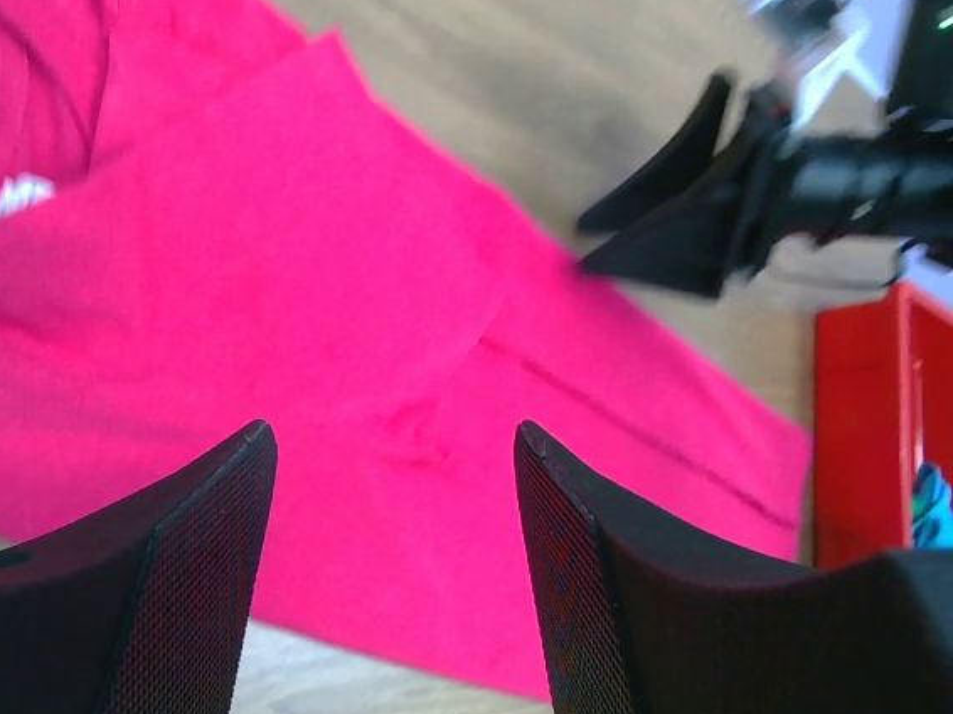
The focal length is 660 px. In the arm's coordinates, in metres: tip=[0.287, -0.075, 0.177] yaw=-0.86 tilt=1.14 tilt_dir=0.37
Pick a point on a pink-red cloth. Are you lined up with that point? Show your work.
Pink-red cloth: at (251, 248)
Spot straight below the gripper: (185, 444)
Offset right in the picture ≈ 0.024 m
Offset up in the picture ≈ 0.088 m
Picture right, in the arm's axes = (cos(yaw), sin(yaw)) = (cos(-0.86), sin(-0.86)) = (0.652, -0.758)
Picture up, in the arm's axes = (-sin(yaw), cos(yaw)) = (0.758, 0.652)
Move = offset right * picture right + offset up * picture up = 0.024 * (0.652, -0.758) + 0.088 * (0.758, 0.652) = (0.082, 0.039) m
New position = tip + move = (0.287, -0.075) + (0.082, 0.039) = (0.369, -0.036) m
Length of the move = sqrt(0.082^2 + 0.039^2) = 0.091 m
Lined up (within 0.02 m)? 0.091 >= 0.02, so no
